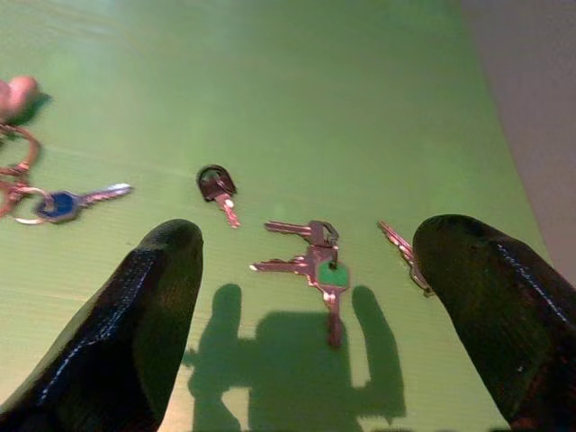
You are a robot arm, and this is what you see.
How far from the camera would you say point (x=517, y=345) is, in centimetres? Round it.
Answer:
7 centimeters
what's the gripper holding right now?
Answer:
nothing
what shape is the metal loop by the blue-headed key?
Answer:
round, like a ring
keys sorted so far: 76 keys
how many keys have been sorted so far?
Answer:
76 keys have been sorted so far.
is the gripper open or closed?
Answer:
it's open, with the two fingers spread wide apart.
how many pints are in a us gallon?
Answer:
there are 8 pints in a us gallon.
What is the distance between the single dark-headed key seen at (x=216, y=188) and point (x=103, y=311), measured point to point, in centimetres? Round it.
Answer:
16 centimeters
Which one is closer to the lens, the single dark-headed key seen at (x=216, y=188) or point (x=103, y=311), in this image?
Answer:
point (x=103, y=311)
